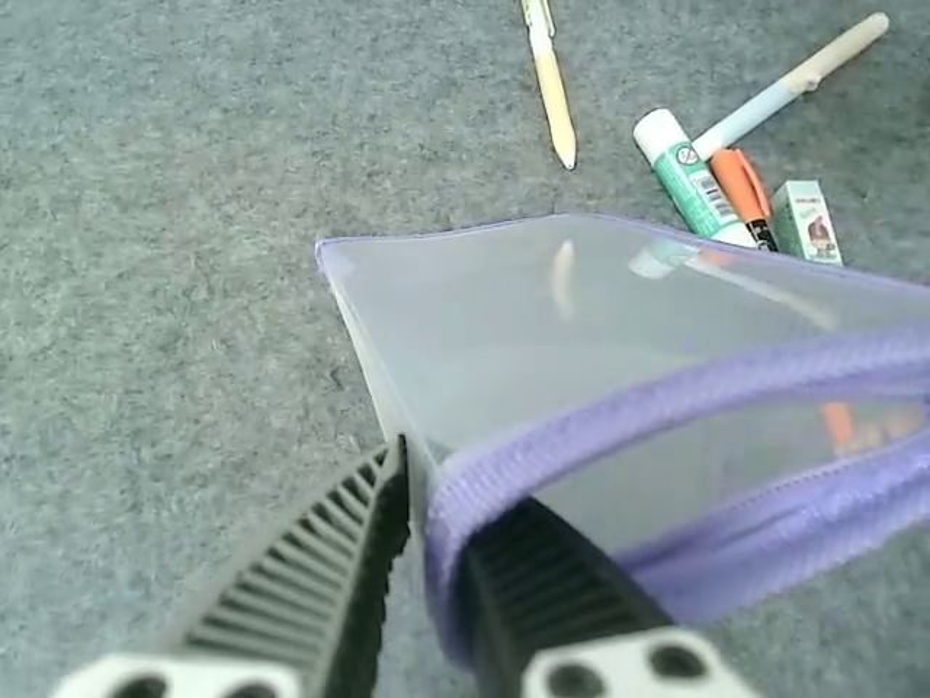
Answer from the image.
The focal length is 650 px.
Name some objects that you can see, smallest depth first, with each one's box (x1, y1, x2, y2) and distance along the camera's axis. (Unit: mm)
1. small green white box: [772, 180, 843, 266], 291 mm
2. green glue stick: [631, 109, 757, 278], 296 mm
3. orange marker: [709, 150, 777, 252], 306 mm
4. white blue pen: [693, 13, 889, 160], 330 mm
5. yellow pen: [522, 0, 577, 170], 343 mm

